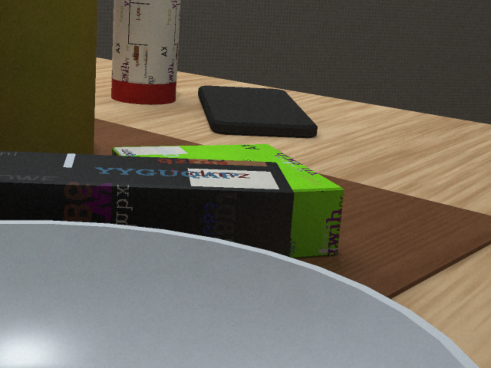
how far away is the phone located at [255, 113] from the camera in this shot 605 millimeters
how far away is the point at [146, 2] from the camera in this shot 632 millimeters
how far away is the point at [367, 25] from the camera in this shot 3489 millimeters
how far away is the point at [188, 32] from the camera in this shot 3246 millimeters
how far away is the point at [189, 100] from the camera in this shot 681 millimeters
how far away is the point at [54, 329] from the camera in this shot 241 millimeters
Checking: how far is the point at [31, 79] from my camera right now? 424 millimeters
